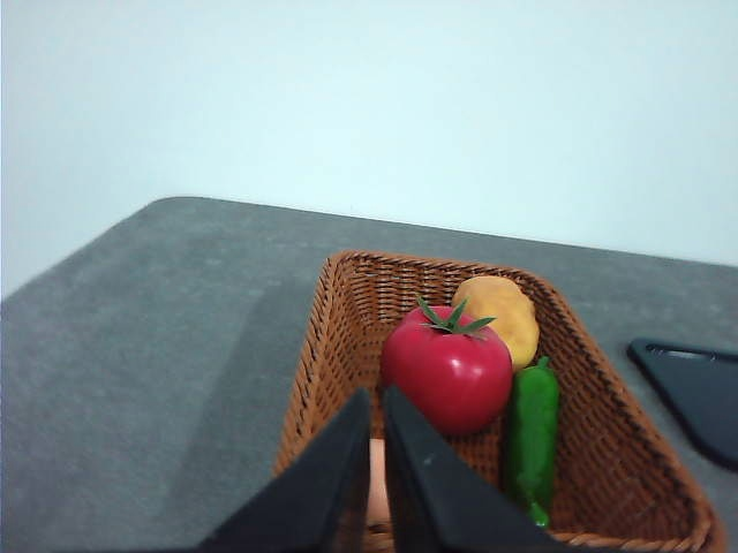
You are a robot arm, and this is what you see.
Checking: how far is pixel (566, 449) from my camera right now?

32.1 centimetres

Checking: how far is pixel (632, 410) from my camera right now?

29.2 centimetres

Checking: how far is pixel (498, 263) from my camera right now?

65.8 centimetres

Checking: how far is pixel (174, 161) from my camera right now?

71.6 centimetres

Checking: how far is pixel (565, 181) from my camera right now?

71.7 centimetres

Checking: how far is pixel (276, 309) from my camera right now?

47.5 centimetres

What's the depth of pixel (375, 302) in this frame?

45.9 centimetres

